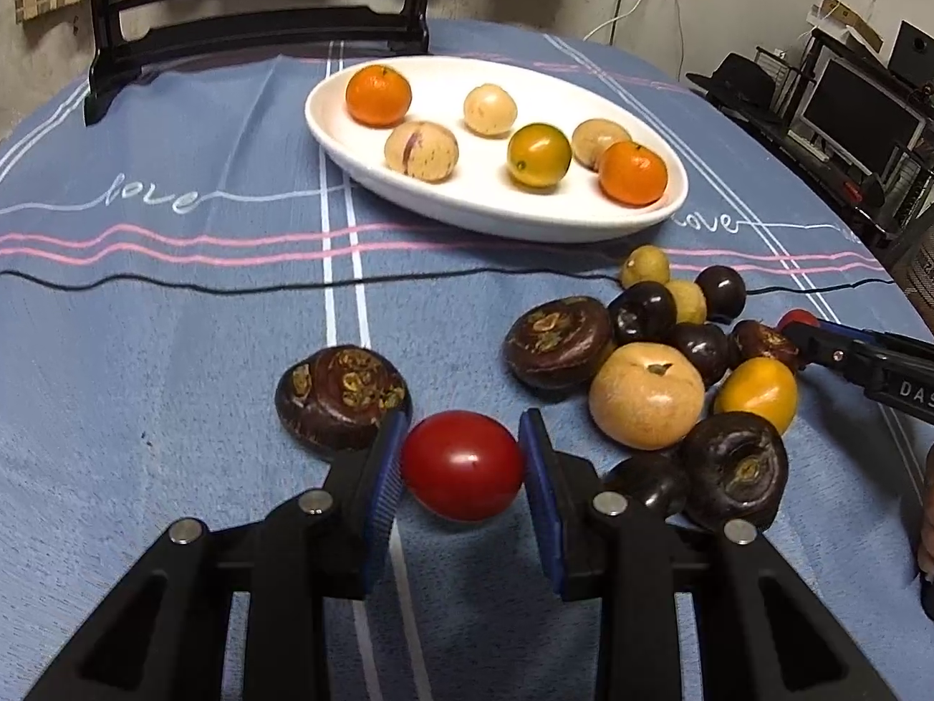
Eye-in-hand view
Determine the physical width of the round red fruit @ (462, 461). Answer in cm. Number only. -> 3.2
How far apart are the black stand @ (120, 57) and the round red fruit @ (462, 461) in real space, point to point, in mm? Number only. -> 513
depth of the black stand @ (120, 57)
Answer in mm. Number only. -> 305
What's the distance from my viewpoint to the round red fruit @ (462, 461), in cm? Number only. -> 10.1
